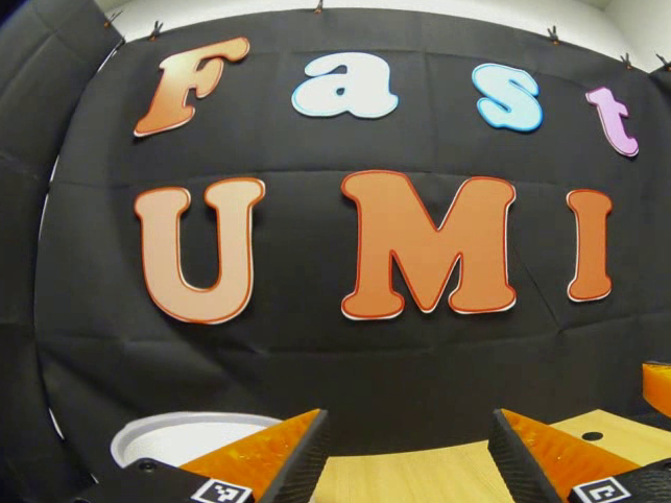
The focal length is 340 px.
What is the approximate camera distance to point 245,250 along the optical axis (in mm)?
581

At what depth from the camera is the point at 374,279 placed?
0.563 metres

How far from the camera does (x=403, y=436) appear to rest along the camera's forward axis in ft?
1.842

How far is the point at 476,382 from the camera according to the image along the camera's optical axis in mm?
557

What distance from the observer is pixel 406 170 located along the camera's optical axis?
1.886 feet

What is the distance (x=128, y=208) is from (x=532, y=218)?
2.680ft

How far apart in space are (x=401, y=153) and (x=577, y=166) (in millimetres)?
396

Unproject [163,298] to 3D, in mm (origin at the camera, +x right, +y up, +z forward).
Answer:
(-340, -99, 585)

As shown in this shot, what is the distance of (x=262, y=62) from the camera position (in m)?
0.613

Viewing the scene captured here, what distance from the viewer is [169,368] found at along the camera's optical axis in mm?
582

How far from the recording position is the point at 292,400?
1.882 ft

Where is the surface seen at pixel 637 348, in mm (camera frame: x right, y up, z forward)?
(705, -267, 522)

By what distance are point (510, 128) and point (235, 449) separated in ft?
2.333

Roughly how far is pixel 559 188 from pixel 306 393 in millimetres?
686

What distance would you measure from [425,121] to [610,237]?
0.498 m

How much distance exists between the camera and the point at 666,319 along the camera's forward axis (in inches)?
20.39

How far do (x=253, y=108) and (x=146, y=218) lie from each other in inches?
12.66

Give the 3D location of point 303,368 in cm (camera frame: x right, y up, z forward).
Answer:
(-6.6, -24.1, 57.6)
